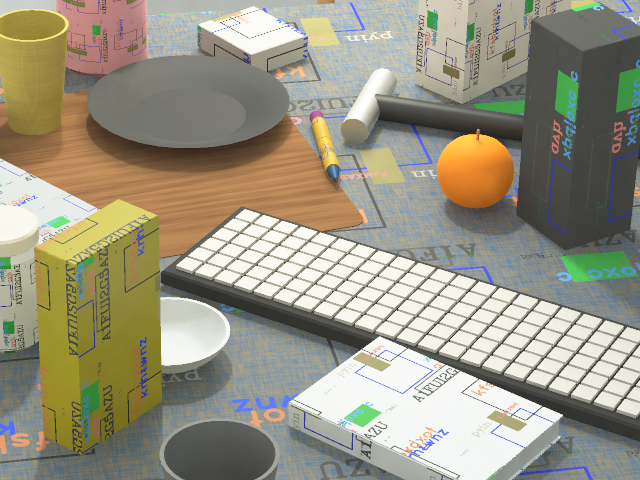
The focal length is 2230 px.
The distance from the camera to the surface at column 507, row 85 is 7.2 feet.
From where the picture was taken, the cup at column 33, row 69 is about 6.7 feet away.
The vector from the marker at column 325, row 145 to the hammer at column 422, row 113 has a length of 0.4 feet.
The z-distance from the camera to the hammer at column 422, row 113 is 6.9 feet.
